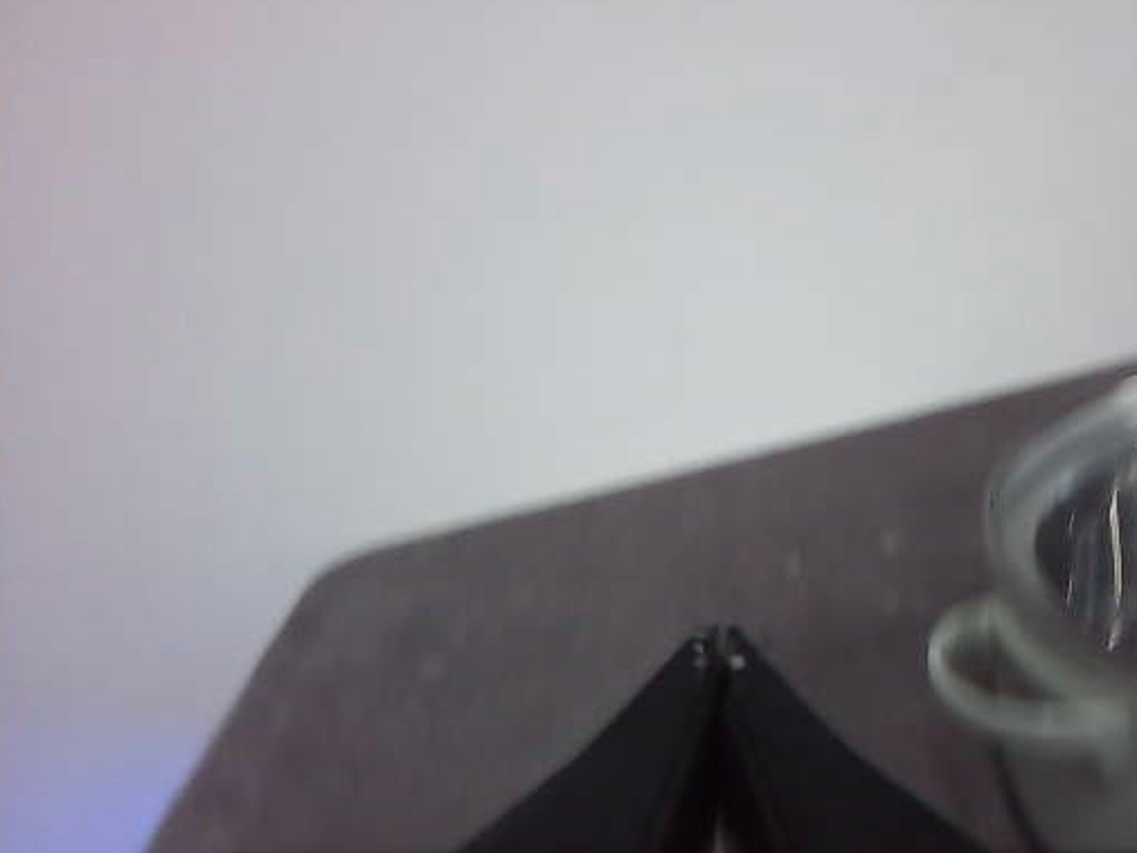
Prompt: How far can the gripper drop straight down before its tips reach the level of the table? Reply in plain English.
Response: I'd estimate 266 mm.

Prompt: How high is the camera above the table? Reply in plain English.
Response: The camera is at 342 mm.

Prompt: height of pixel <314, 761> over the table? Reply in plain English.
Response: It's 0 mm up.

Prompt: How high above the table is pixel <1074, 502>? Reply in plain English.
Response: It's 127 mm up.

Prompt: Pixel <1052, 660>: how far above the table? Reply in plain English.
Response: Its height is 132 mm.

